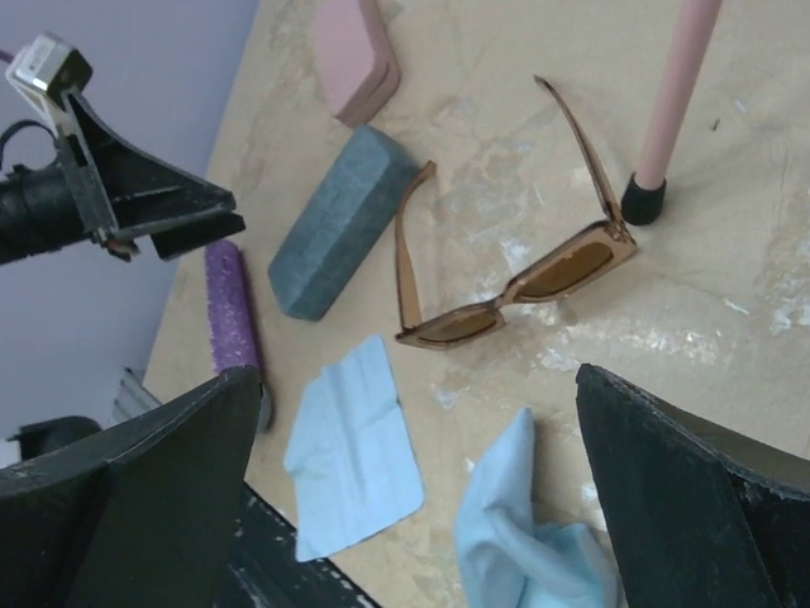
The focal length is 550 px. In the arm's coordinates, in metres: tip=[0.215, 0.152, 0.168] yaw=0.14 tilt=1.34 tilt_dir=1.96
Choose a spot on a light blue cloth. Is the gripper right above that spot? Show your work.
Light blue cloth: pixel (532, 566)
Spot straight below the gripper: (664, 468)
Gap right in the image ≈ -0.054 m
Gap up in the image ≈ -0.041 m
Image right, in the arm's axes = (cos(yaw), sin(yaw)) = (cos(0.14), sin(0.14)) = (0.990, 0.140)
Image up, in the arm's axes = (-sin(yaw), cos(yaw)) = (-0.140, 0.990)
Move = gap right · image right + gap up · image up = -0.054 · (0.990, 0.140) + (-0.041) · (-0.140, 0.990) = (-0.048, -0.048) m
Goal = tip + move = (0.215, 0.152) + (-0.048, -0.048) = (0.167, 0.104) m
Distance to move = √((-0.048)² + (-0.048)²) = 0.068 m
Lined up (within 0.02 m)? 0.068 ≥ 0.02, so no
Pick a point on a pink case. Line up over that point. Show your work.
Pink case: pixel (353, 50)
Spot straight below the gripper: (664, 468)
Gap right in the image ≈ -0.181 m
Gap up in the image ≈ 0.367 m
Image right, in the arm's axes = (cos(yaw), sin(yaw)) = (cos(0.14), sin(0.14)) = (0.990, 0.140)
Image up, in the arm's axes = (-sin(yaw), cos(yaw)) = (-0.140, 0.990)
Move = gap right · image right + gap up · image up = -0.181 · (0.990, 0.140) + 0.367 · (-0.140, 0.990) = (-0.231, 0.338) m
Goal = tip + move = (0.215, 0.152) + (-0.231, 0.338) = (-0.016, 0.490) m
Distance to move = √((-0.231)² + 0.338²) = 0.409 m
Already lined up (within 0.02 m)? 0.409 ≥ 0.02, so no
